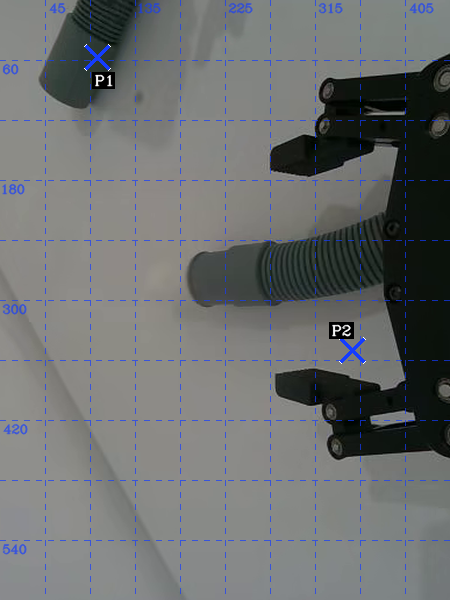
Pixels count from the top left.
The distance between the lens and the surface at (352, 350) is 196 mm.
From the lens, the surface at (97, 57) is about 251 mm away.
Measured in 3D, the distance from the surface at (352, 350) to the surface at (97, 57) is 208 mm.
